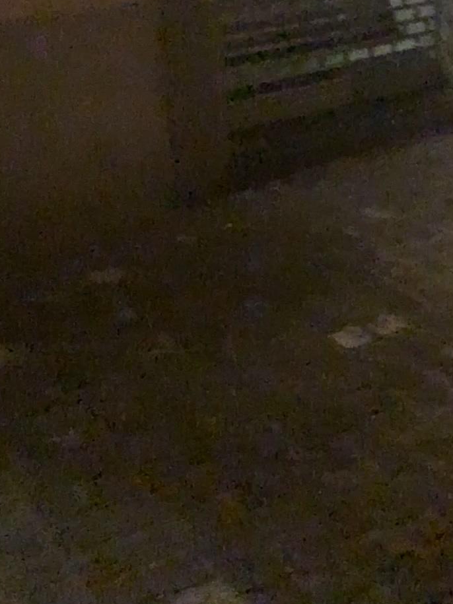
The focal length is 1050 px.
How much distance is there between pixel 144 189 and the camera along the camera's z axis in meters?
3.59

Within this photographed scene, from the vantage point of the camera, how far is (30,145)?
3346 millimetres

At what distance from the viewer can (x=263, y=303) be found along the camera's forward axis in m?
3.00

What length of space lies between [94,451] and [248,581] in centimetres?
56

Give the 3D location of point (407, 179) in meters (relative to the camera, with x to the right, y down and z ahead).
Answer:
(0.64, -0.43, 3.69)

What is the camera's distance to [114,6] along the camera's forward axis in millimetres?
3321

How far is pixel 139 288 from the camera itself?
317 cm

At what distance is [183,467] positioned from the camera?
240cm

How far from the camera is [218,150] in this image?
3.71 m

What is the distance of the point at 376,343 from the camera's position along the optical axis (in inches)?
108

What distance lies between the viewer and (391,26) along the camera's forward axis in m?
4.11

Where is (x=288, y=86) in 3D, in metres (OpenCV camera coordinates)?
(0.23, -0.82, 3.96)

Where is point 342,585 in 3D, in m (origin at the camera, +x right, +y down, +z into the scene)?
(0.22, 0.53, 2.04)
